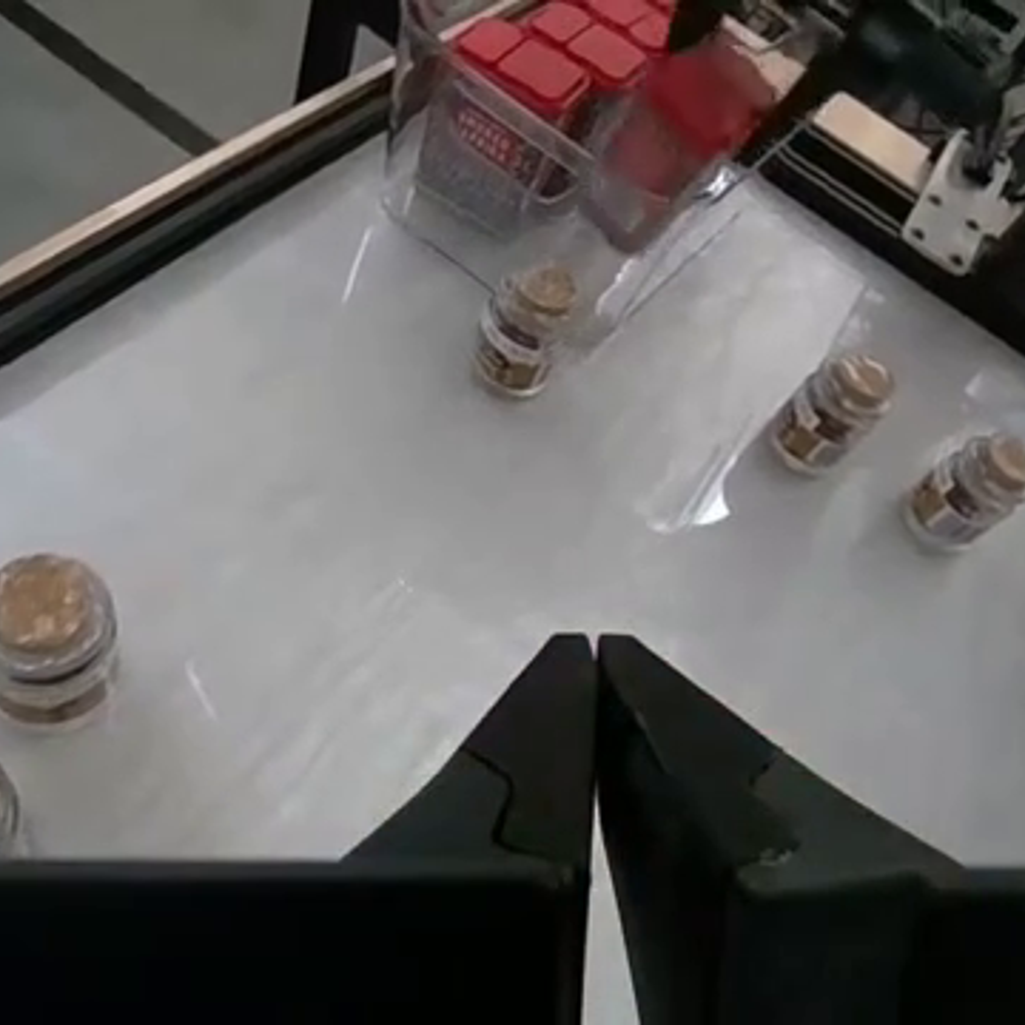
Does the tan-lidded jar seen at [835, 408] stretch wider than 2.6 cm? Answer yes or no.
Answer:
Yes.
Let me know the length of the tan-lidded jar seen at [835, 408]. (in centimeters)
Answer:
6.6 cm.
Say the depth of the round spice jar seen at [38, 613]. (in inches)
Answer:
10.4 in.
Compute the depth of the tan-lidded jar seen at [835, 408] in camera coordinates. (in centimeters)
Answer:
45.4 cm.
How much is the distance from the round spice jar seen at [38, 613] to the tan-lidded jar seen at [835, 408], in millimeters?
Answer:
360 mm.
